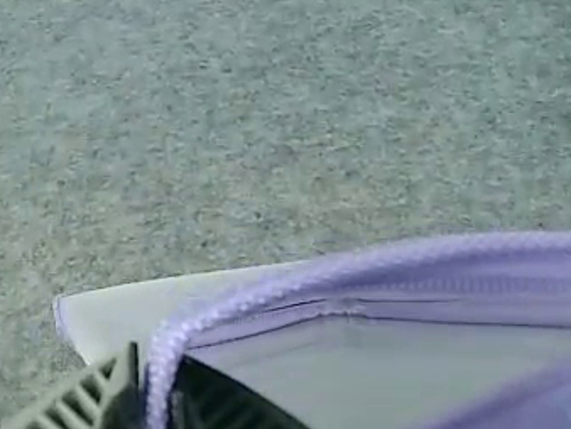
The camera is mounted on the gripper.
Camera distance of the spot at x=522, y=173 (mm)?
377 mm
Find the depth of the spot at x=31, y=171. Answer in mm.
383 mm
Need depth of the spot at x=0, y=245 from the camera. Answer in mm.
354 mm
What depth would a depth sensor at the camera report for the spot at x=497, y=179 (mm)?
375 mm
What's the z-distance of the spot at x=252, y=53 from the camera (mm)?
436 mm
